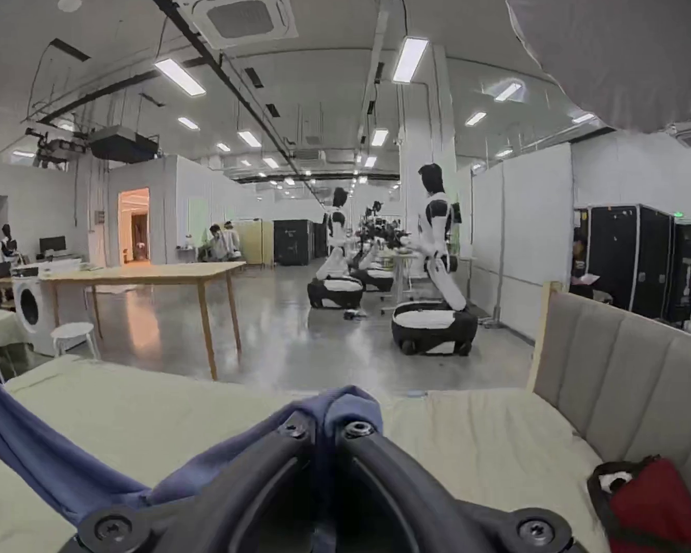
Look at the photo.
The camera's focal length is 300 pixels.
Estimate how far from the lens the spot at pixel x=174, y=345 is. Somewhere near 2530 millimeters.
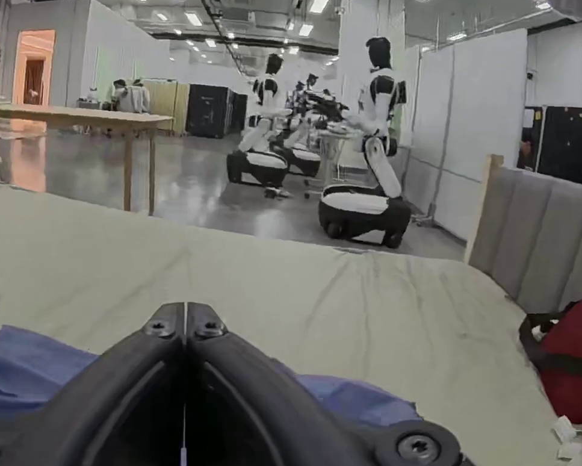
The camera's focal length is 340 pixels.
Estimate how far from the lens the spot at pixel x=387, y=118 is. Somewhere near 2353 millimeters.
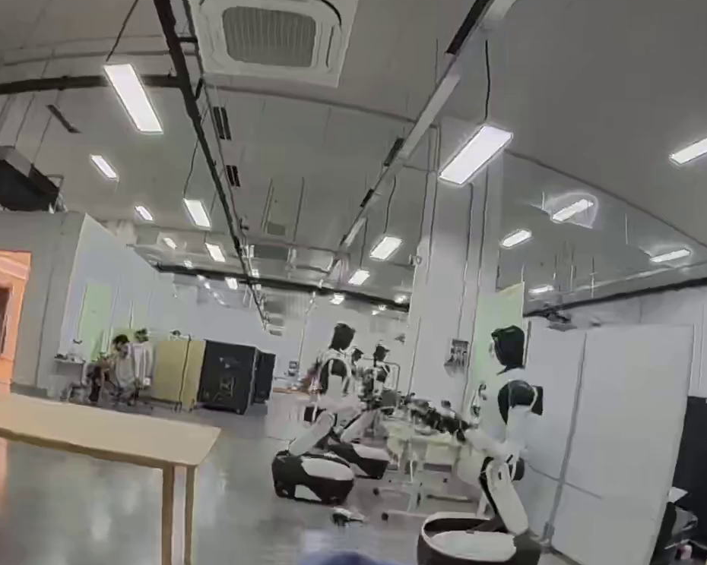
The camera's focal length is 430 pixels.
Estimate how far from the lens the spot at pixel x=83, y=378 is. Somewhere near 5626 millimeters.
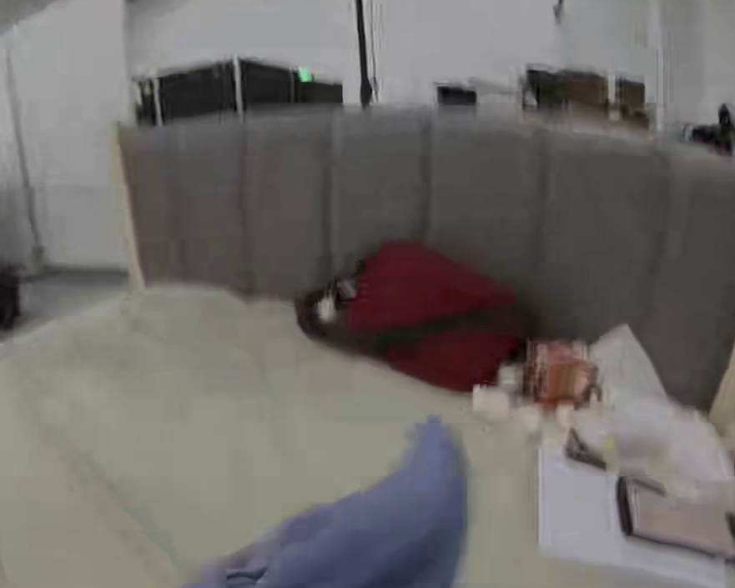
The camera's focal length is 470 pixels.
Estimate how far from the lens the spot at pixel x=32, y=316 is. Somewhere near 2015 millimeters.
